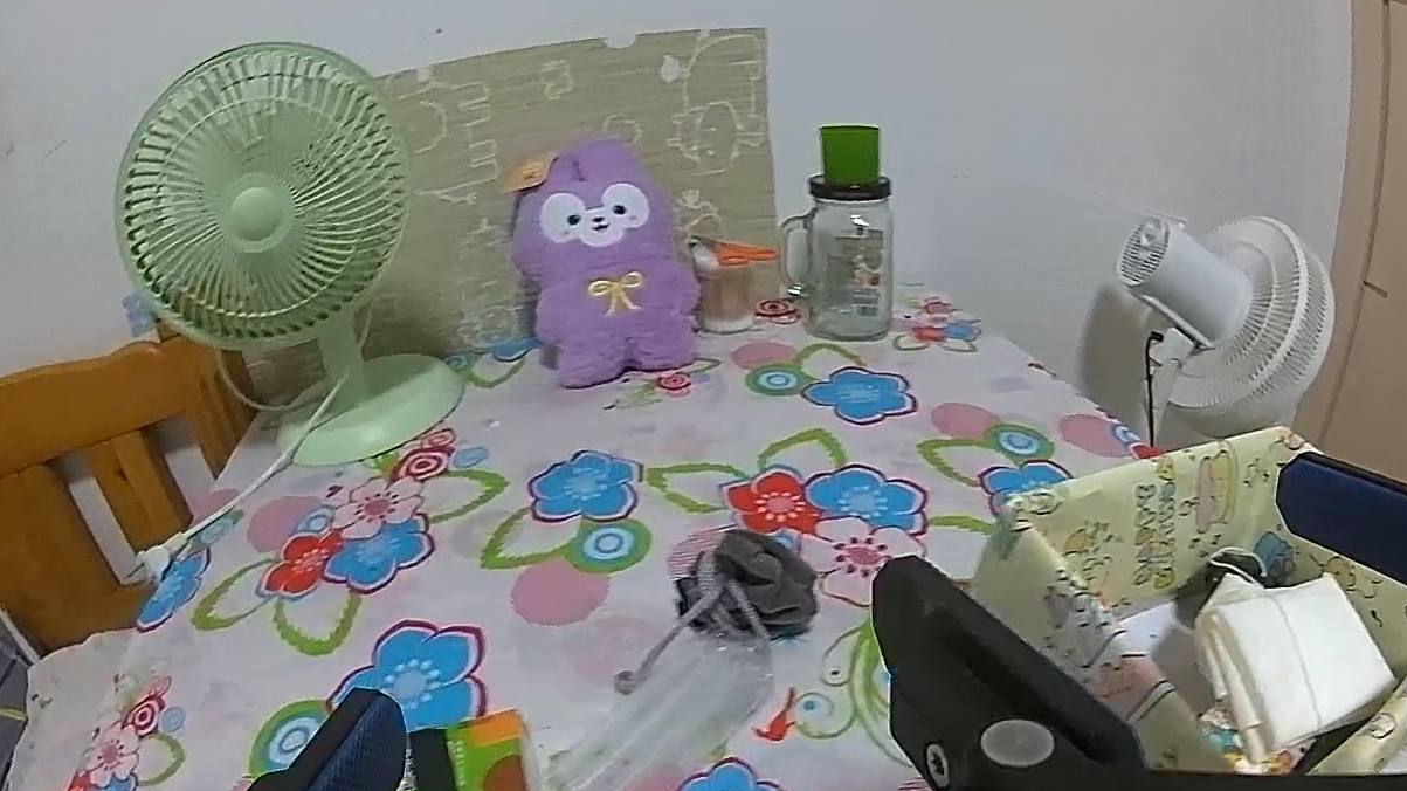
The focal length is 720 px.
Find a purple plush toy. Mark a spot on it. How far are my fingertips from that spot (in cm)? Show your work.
Where the fingertips would meet: at (698, 678), depth ~ 13.1 cm
Purple plush toy: at (616, 303), depth ~ 56.4 cm
Ahead = object depth - fingertip depth = 56.4 - 13.1 = 43.3 cm
Right of the fingertips ~ -6.6 cm
Down from the fingertips ~ -18.5 cm
Distance = sqrt(ahead**2 + right**2 + down**2) = sqrt(43.3**2 + (-6.6)**2 + (-18.5)**2) = 47.5 cm
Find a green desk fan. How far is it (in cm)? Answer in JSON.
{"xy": [259, 208], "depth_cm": 36.6}
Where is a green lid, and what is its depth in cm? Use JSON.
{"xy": [850, 150], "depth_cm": 54.2}
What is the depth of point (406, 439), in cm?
53.7
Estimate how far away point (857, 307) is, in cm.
60.5
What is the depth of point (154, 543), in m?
0.66
